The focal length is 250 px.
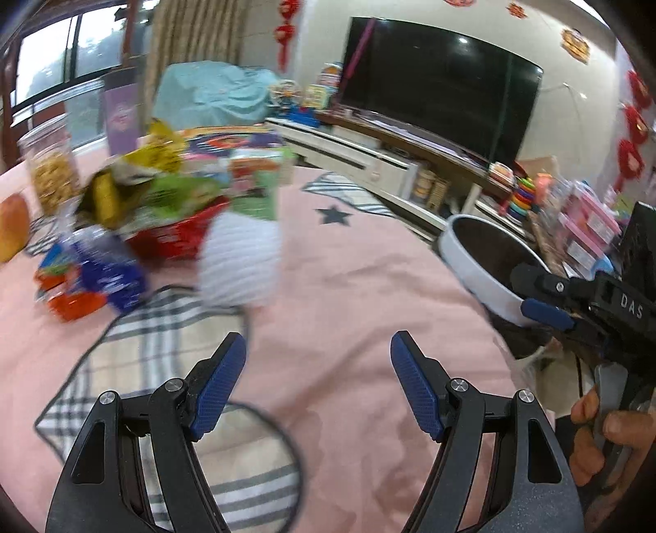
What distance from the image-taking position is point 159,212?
16.2 centimetres

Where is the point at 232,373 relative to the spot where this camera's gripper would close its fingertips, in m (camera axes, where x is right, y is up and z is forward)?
(-0.035, -0.009, -0.035)

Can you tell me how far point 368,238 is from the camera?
0.29 m

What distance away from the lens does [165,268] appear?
200 millimetres

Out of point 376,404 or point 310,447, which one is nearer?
point 310,447

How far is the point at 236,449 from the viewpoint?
0.11m

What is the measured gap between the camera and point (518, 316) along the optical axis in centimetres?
19.9

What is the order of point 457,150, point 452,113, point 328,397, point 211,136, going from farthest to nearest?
point 457,150
point 452,113
point 211,136
point 328,397

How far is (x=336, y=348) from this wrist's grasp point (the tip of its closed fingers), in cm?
5.0

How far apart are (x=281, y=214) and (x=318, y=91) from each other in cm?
170.8

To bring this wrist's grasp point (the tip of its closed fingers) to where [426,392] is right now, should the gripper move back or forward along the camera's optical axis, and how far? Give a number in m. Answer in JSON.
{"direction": "back", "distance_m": 0.057}

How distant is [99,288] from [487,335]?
336 mm

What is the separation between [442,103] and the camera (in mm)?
1050

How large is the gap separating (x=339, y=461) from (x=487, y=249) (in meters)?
0.39

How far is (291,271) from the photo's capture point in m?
0.23

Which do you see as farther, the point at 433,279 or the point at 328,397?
the point at 433,279

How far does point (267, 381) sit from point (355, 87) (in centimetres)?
170.5

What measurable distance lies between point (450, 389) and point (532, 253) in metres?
0.38

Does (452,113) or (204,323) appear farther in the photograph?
(452,113)

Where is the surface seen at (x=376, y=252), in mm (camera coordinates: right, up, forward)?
(65, 19, 267)

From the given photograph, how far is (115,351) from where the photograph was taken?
5.28 inches

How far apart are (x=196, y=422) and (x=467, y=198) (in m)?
1.43

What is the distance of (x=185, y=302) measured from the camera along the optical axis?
179 millimetres

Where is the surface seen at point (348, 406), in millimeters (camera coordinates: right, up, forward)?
(21, -87, 143)

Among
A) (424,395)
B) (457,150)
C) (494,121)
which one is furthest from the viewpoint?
(457,150)

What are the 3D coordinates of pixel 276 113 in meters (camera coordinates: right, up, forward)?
(-0.301, 1.216, 1.678)

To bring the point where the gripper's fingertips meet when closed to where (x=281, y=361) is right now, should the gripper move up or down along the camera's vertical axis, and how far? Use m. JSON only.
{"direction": "down", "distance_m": 0.026}
